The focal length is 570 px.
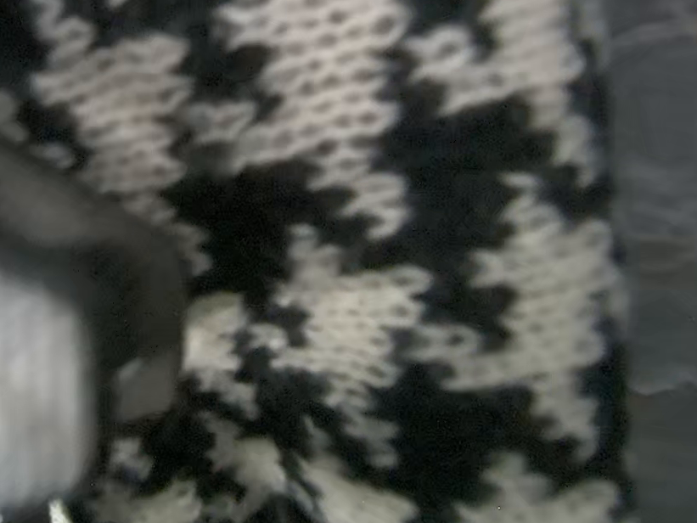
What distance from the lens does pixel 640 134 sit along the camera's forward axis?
0.093 meters

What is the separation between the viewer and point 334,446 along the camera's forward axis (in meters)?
0.077

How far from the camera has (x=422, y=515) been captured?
7.5 centimetres

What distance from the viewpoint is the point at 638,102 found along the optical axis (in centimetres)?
9.3

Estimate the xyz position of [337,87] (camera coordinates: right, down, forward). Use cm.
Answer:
(-0.1, -1.7, 6.0)

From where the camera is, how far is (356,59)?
0.059m

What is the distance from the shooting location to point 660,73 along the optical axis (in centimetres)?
9.1

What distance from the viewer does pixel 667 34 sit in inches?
3.56

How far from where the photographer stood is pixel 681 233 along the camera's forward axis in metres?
0.091

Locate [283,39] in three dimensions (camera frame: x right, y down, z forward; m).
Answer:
(-0.007, -0.021, 0.057)

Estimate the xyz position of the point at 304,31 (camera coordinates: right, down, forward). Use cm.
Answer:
(-0.4, -2.1, 5.7)

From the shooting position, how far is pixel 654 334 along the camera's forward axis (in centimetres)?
9.4
